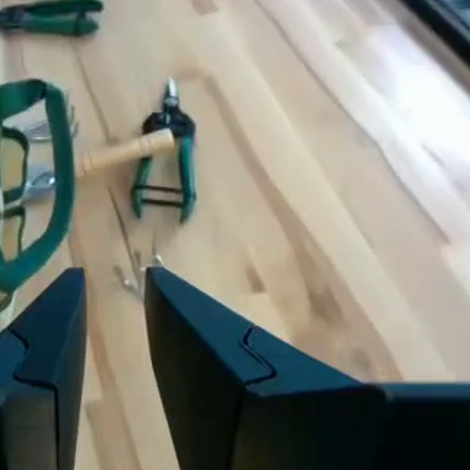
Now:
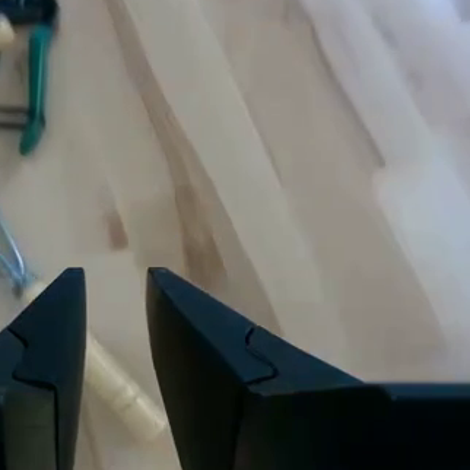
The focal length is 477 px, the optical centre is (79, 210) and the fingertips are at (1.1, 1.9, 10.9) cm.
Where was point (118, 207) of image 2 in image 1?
[254, 262]
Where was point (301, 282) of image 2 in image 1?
[403, 324]
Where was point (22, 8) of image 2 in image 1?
[169, 125]
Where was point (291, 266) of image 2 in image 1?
[392, 311]
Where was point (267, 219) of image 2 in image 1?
[368, 276]
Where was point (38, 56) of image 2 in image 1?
[187, 156]
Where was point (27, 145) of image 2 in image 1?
[184, 216]
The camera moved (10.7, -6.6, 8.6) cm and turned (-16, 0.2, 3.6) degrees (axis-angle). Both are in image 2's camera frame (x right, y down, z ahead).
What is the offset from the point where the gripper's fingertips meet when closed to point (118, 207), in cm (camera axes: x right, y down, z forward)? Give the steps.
In image 1: (254, 262)
Lens distortion: small
Without the rotation = (254, 262) rotated by (16, -0.2, -3.6) degrees = (253, 117)
Shift in x = 253 - 118 = 135 px
Pixels from centre = 253 - 79 = 174 px
Depth = (focal length × move right - pixels from centre × move ahead) / shift = (477 × 10.7 - 174 × 8.6) / 135 = (5103.9 - 1496.4) / 135 = 3607.5 / 135 = 26.7 cm
Right of the camera = (x - centre x) × depth / focal length = (118 - 79) × 26.7 / 477 = 2.2 cm
Down from the camera = (y - centre y) × depth / focal length = (207 - 210) × 26.7 / 477 = -0.2 cm
From the fingertips = (right, down, depth) - fingertips = (2.2, -0.2, 26.7) - (1.1, 1.9, 10.9) = (1.1, -2.1, 15.8) cm
Between the fingers? no
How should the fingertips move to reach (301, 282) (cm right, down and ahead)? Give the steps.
In image 1: (403, 324)
Lens distortion: small
Without the rotation = (403, 324) rotated by (16, -0.2, -3.6) degrees = (396, 169)
Shift in y = 169 - 282 = -113 px
Pixels from centre = 169 - 210 = -41 px
Depth = (focal length × move down - pixels from centre × move ahead) / shift = (477 × (-6.6) - (-41) × 8.6) / (-113) = (-3148.2 - (-352.6)) / (-113) = -2795.6 / (-113) = 24.7 cm
Right of the camera = (x - centre x) × depth / focal length = (301 - 79) × 24.7 / 477 = 11.5 cm
Down from the camera = (y - centre y) × depth / focal length = (282 - 210) × 24.7 / 477 = 3.7 cm
From the fingertips = (right, down, depth) - fingertips = (11.5, 3.7, 24.7) - (1.1, 1.9, 10.9) = (10.4, 1.8, 13.8) cm
Between the fingers? no
